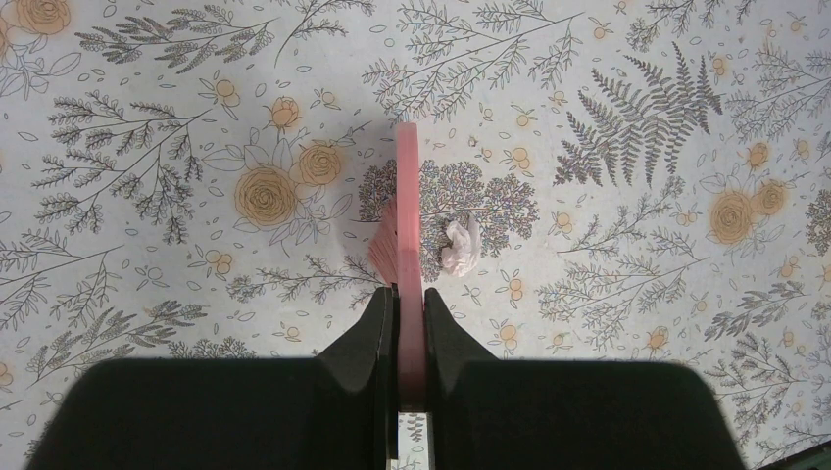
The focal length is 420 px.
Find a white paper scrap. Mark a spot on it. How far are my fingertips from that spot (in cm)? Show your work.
Where the fingertips would meet: pixel (411, 292), depth: about 14.9 cm
White paper scrap: pixel (459, 244), depth: about 29.5 cm
Forward = object depth - fingertip depth = 29.5 - 14.9 = 14.6 cm
Right of the fingertips: about 3.1 cm
Down from the fingertips: about -1.5 cm
Straight-line distance = sqrt(forward^2 + right^2 + down^2) = sqrt(14.6^2 + 3.1^2 + (-1.5)^2) = 15.0 cm
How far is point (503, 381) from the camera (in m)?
0.033
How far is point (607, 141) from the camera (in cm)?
31.8
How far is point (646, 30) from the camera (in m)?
0.315
